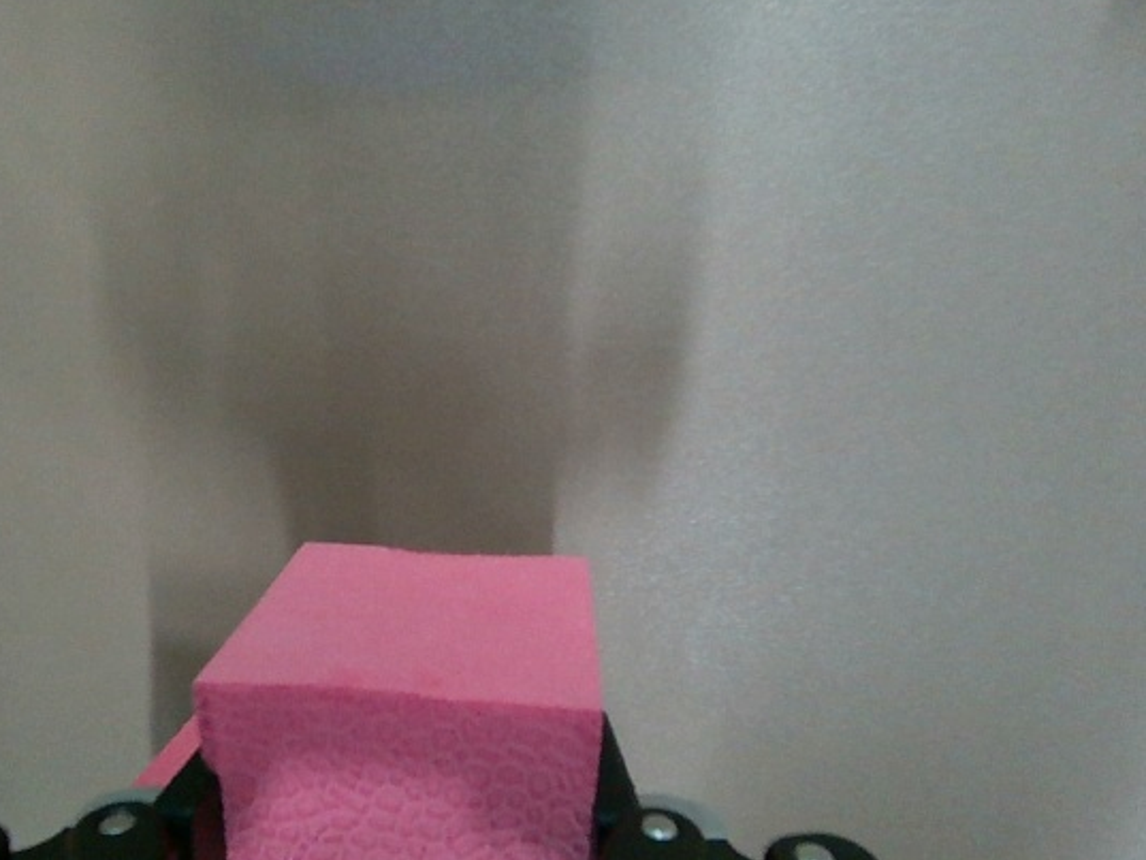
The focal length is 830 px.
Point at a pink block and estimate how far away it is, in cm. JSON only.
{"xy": [400, 709], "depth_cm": 11.9}
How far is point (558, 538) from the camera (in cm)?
21.6
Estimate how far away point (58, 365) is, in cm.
22.6
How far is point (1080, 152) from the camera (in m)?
0.179
